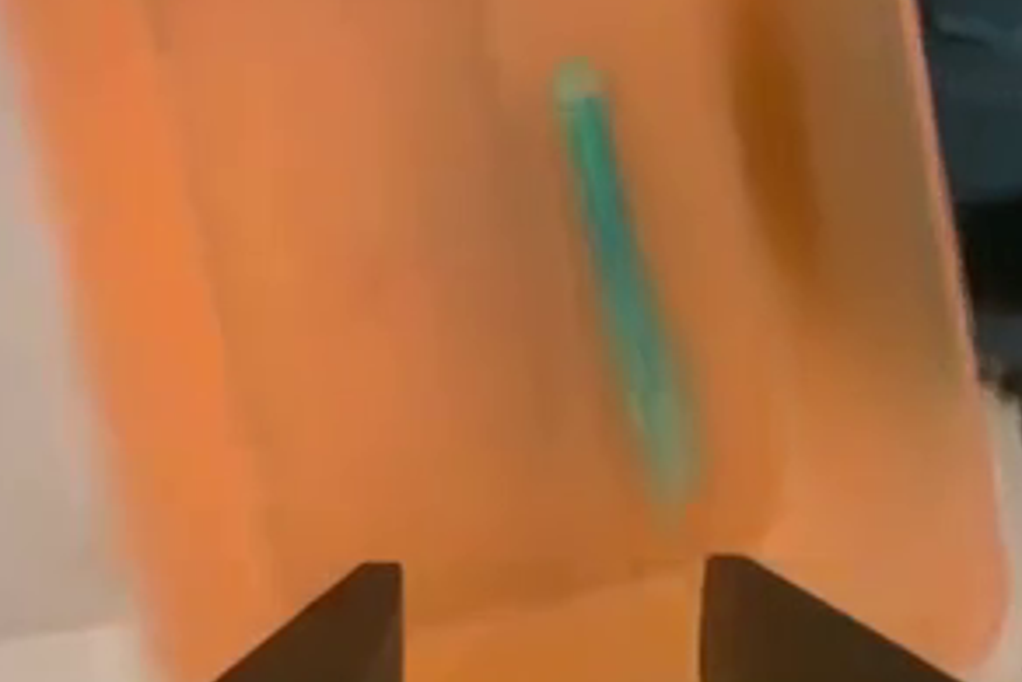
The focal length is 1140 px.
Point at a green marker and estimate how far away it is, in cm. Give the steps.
Position in the image: (628, 330)
Edge pixels: (562, 67), (685, 497)
Apparent size = sqrt((685 - 562)^2 + (497 - 67)^2) = 447 px
Real size: about 9.0 cm
Distance from the camera = focal length * real size / apparent size = 1140 * 9.0 / 447 = 23.0 cm
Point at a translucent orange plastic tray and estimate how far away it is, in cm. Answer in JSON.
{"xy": [390, 302], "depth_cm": 22.8}
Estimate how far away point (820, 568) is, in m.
0.231
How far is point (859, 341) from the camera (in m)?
0.222
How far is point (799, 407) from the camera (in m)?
0.233
